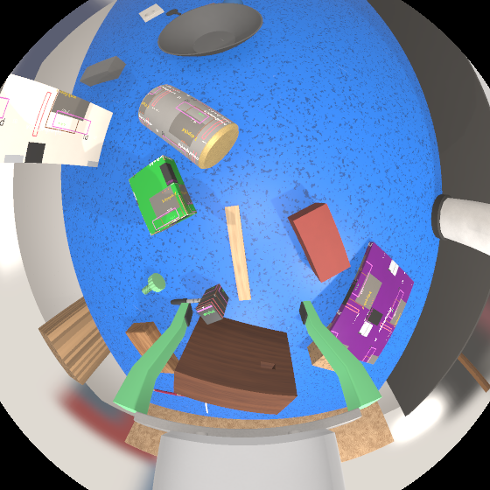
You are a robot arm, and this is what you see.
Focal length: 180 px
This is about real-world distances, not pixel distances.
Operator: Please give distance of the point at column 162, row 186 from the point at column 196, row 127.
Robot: 8.5 cm
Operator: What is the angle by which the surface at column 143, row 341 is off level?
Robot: 0°
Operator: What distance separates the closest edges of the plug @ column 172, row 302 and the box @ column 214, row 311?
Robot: 1.0 cm
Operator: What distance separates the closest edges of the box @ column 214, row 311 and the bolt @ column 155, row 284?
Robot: 6.4 cm
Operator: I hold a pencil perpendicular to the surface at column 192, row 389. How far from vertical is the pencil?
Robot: 0°
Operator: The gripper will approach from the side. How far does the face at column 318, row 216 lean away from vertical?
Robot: 90°
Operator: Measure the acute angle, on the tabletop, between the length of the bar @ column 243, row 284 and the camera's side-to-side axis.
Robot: 83°
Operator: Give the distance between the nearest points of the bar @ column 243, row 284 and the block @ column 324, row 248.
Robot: 6.1 cm
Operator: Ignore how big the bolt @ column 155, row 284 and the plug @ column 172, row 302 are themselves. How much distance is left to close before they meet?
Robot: 2.5 cm
